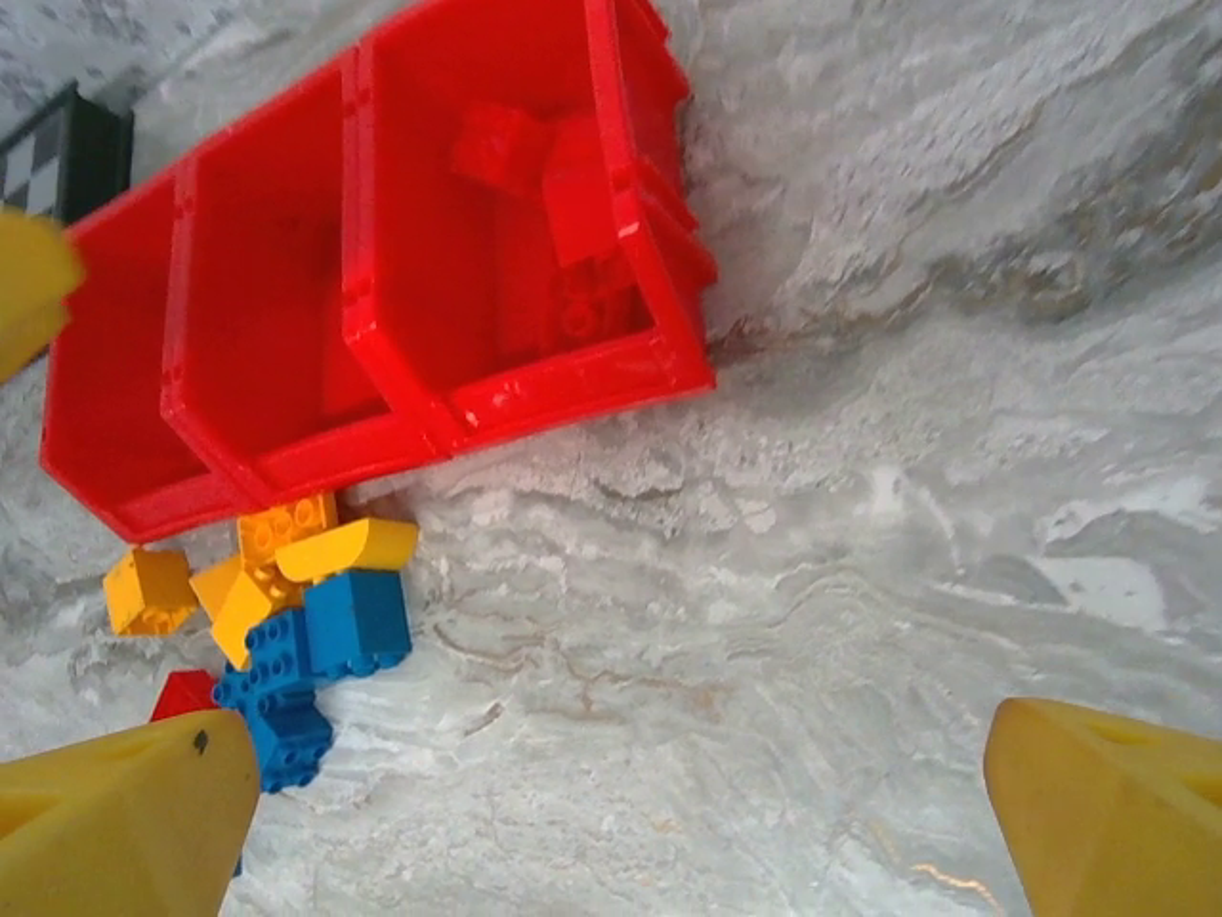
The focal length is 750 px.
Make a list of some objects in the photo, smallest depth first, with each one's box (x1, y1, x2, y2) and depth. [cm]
- yellow toy block: [0, 208, 84, 382]; 16.7 cm
- blue toy block: [304, 569, 412, 680]; 32.6 cm
- blue toy block: [244, 608, 315, 695]; 33.4 cm
- yellow toy block: [275, 520, 418, 583]; 33.6 cm
- blue toy block: [244, 692, 334, 793]; 34.2 cm
- red plastic bin: [344, 0, 716, 451]; 34.5 cm
- yellow toy block: [212, 565, 302, 669]; 36.0 cm
- red plastic bin: [162, 52, 441, 504]; 37.3 cm
- blue toy block: [212, 663, 252, 714]; 37.4 cm
- yellow toy block: [237, 493, 338, 567]; 38.2 cm
- yellow toy block: [189, 556, 242, 621]; 38.6 cm
- red toy block: [149, 669, 218, 722]; 38.7 cm
- yellow toy block: [103, 548, 197, 636]; 41.1 cm
- red plastic bin: [40, 174, 242, 543]; 41.6 cm
- black checkered box: [0, 84, 132, 224]; 53.9 cm

